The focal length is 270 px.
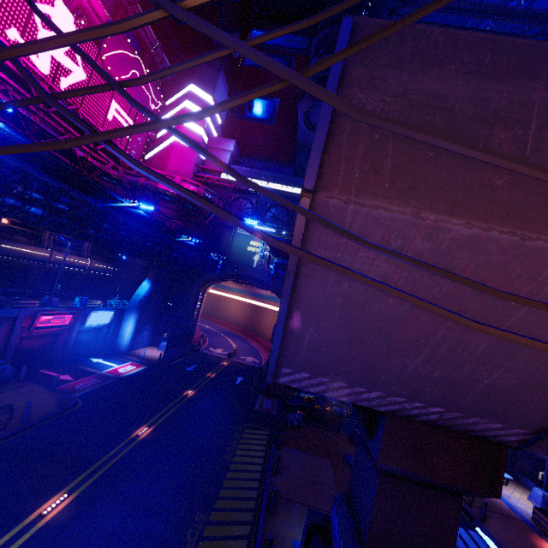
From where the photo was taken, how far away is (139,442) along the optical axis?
1555 centimetres

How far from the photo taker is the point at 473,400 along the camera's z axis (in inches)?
217

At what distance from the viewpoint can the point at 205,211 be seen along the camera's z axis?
32.1 metres

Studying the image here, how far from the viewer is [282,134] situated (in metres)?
47.8

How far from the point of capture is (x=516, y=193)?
348cm

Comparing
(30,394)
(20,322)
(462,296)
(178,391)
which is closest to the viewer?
(462,296)

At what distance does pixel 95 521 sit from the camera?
10.3m

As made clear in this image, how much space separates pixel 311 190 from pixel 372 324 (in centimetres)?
266

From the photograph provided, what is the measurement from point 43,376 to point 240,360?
76.6 feet

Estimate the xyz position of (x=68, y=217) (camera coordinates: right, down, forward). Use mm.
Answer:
(-11843, -3225, 15758)

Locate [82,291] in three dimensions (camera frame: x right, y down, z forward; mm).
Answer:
(-22830, 2094, 32688)

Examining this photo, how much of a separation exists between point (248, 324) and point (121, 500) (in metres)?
53.5

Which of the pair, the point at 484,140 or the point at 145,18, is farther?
the point at 484,140

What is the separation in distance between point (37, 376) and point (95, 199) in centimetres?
1513

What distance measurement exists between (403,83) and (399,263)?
247cm

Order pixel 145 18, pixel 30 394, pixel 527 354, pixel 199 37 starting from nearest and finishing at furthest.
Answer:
pixel 145 18 < pixel 527 354 < pixel 30 394 < pixel 199 37

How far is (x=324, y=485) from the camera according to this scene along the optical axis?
15328mm

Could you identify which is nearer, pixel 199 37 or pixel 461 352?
pixel 461 352

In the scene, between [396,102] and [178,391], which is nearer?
[396,102]

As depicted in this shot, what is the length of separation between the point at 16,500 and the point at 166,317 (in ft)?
85.6

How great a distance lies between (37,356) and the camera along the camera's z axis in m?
22.2

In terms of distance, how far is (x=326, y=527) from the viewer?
8.79 m

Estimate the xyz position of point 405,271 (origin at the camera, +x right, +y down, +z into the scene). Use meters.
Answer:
(1.95, -0.03, 4.07)
